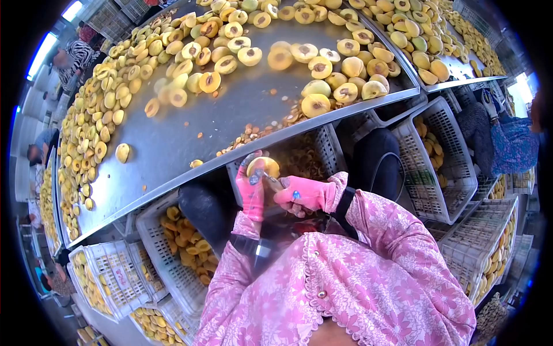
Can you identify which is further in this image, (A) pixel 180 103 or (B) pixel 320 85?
(A) pixel 180 103

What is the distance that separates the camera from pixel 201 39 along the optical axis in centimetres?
47.2

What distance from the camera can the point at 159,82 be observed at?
482mm

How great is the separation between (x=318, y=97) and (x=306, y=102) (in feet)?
0.110

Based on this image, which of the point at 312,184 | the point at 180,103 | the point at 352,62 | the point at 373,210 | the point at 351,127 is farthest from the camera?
the point at 351,127

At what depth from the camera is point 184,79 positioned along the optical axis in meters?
0.435

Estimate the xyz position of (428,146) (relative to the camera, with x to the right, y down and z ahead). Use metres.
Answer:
(0.797, -0.149, 0.697)

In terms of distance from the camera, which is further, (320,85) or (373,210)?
(320,85)

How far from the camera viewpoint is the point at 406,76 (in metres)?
0.388

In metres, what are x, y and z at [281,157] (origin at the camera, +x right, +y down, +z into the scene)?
(0.005, -0.071, 0.742)

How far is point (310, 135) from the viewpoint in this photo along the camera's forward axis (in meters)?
0.772

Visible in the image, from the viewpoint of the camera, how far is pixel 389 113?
2.700 feet

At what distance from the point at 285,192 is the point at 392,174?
0.278 metres

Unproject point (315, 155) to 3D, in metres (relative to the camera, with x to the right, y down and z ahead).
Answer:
(0.147, -0.079, 0.743)

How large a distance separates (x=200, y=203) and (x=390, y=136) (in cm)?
49.4

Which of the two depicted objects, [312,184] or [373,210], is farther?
[312,184]

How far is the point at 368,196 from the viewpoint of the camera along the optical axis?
0.312m

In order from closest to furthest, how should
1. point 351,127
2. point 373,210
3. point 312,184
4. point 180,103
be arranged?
point 373,210 < point 312,184 < point 180,103 < point 351,127

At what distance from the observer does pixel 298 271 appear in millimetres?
225

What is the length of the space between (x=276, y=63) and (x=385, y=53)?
0.335 m

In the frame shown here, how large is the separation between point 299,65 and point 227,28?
1.004 ft

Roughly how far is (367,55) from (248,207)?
1.818ft

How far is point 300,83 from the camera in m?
0.442
